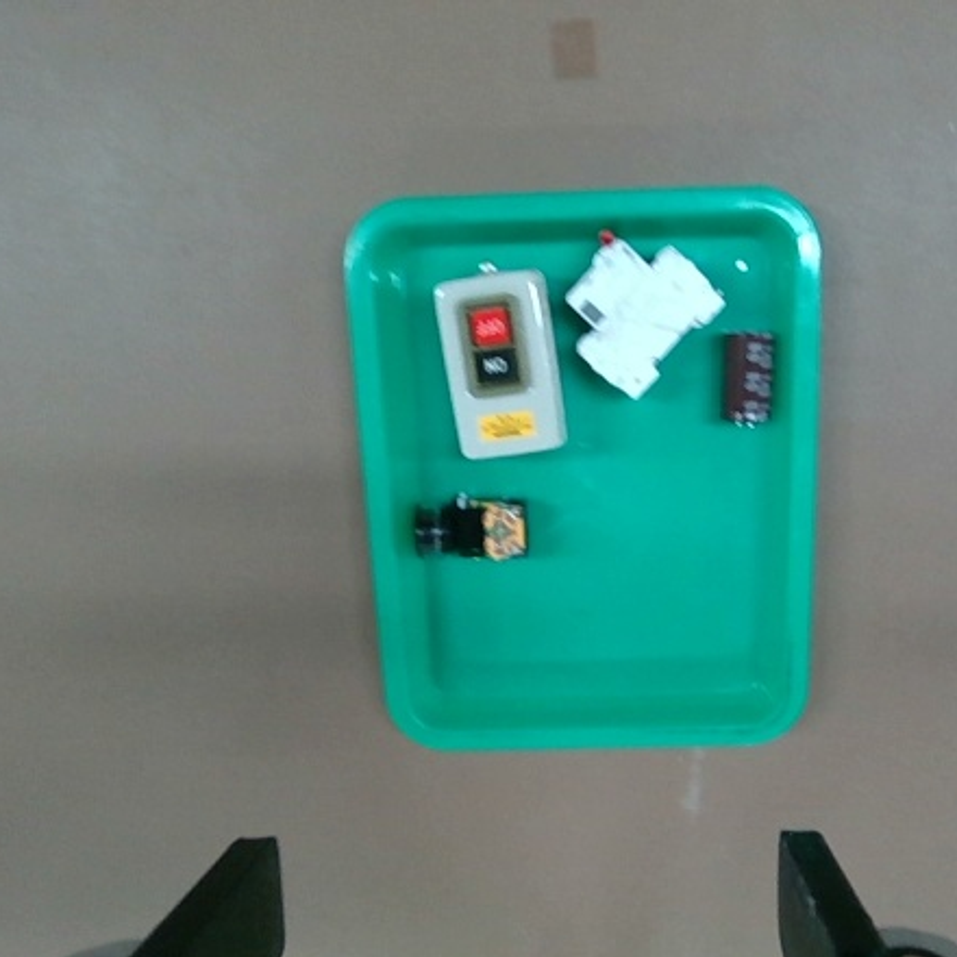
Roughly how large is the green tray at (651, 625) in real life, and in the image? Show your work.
Real size ≈ 32.9 cm
Edge pixels: (581, 192), (590, 744)
Size in pixels = √((590 - 581)² + (744 - 192)²) = 552 px
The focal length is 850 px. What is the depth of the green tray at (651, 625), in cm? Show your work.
Depth = focal length · real size / size in pixels = 850 · 32.9 / 552 = 50.7 cm
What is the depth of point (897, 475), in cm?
51.6
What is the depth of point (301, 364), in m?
0.506
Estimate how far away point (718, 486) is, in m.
0.520
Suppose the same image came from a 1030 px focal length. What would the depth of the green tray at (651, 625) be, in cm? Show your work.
Depth = focal length · real size / size in pixels = 1030 · 32.9 / 552 = 61.4 cm
